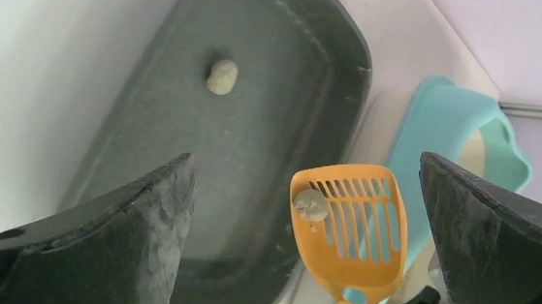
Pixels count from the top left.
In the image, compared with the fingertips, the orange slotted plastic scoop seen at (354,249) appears lower.
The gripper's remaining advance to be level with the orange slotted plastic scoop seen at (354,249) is 4 cm.
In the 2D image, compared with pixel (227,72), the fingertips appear lower.
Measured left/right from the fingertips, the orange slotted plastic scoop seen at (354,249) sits 4 cm to the right.
